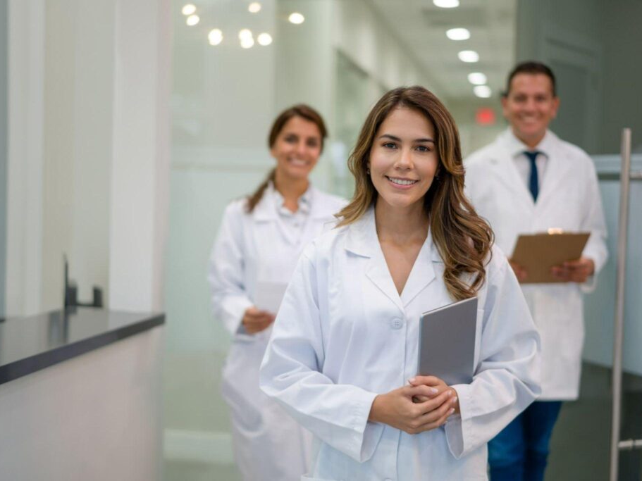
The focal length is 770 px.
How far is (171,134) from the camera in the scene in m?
3.48

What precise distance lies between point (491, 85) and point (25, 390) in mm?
2619

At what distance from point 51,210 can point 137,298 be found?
0.44 metres

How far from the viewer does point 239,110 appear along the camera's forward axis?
3773 mm

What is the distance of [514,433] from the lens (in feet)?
9.68

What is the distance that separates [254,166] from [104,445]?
5.72 ft

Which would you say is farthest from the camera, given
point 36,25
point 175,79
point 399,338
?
point 175,79

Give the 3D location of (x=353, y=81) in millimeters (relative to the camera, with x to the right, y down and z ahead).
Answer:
(167, -823, 3993)

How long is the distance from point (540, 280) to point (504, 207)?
1.07ft

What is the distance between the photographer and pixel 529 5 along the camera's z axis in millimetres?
3521

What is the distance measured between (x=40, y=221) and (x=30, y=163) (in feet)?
0.69

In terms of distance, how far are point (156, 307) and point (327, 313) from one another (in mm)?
1346

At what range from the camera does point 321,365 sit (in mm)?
1773

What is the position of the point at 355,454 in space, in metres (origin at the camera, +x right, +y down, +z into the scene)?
(0.07, 0.45, 1.62)

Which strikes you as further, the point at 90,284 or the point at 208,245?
the point at 208,245

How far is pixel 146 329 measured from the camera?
2762 mm

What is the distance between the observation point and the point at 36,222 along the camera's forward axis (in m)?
2.69

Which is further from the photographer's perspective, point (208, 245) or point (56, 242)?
point (208, 245)

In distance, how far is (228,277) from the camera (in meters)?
2.97

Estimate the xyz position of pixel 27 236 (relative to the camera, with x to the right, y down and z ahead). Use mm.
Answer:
(-1011, -12, 2642)

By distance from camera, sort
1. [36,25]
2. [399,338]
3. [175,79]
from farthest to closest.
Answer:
[175,79] > [36,25] > [399,338]

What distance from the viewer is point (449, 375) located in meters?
1.66
